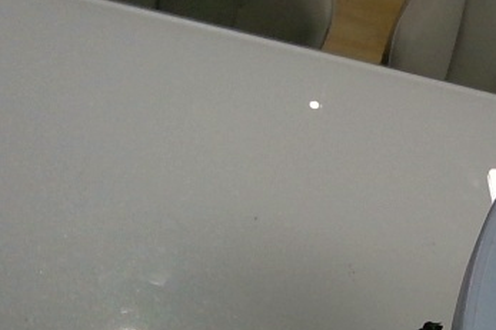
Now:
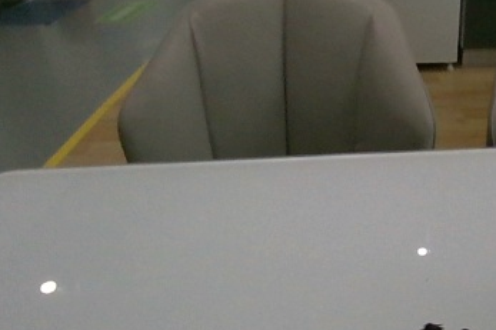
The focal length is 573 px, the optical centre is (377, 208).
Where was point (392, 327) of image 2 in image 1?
[197, 270]
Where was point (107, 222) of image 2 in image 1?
out of view
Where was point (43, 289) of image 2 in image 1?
out of view
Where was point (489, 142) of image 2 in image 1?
[385, 55]
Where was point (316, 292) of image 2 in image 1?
[122, 203]
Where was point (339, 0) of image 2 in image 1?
out of view
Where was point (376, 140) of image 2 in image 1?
[263, 12]
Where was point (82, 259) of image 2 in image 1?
out of view
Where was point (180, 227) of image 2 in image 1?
out of view
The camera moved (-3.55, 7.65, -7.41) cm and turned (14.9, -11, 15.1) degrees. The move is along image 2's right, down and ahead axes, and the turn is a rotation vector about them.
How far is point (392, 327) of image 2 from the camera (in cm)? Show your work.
In image 1: (197, 270)
Lens distortion: small
With the camera's turn undone = (197, 270) rotated by (-14.9, 11, -15.1) degrees = (346, 455)
Parallax in y = 455 - 327 = 128 px
Pixels from centre = 455 - 208 = 247 px
Depth = (focal length * move down - pixels from centre * move ahead) / parallax = (573 * 7.65 - 247 * (-7.41)) / 128 = (4383.45 - (-1830.27)) / 128 = 6213.72 / 128 = 48.5 cm
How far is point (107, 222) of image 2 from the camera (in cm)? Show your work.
In image 1: out of view, so can't triangulate
Depth by eye ~ 64.3 cm
